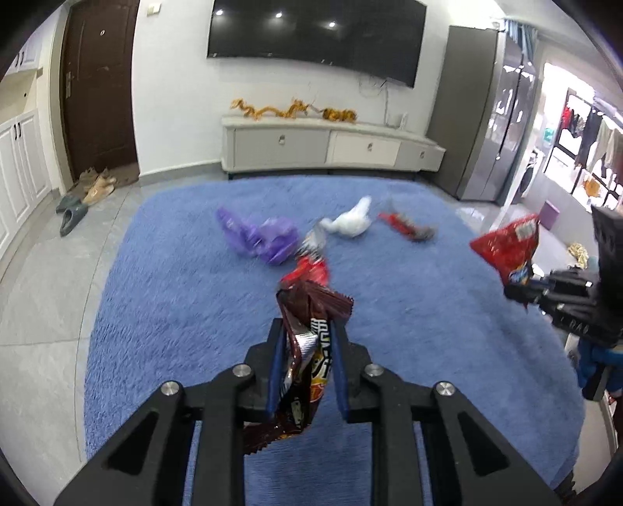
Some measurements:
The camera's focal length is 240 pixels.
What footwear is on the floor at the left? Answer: Grey slippers and tan shoes
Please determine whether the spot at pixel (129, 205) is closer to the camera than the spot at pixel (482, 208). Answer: yep
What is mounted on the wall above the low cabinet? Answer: Television
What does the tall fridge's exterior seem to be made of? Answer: It seems to be made of grey metal.
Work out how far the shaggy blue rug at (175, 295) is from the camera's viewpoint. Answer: approx. 0.205 m
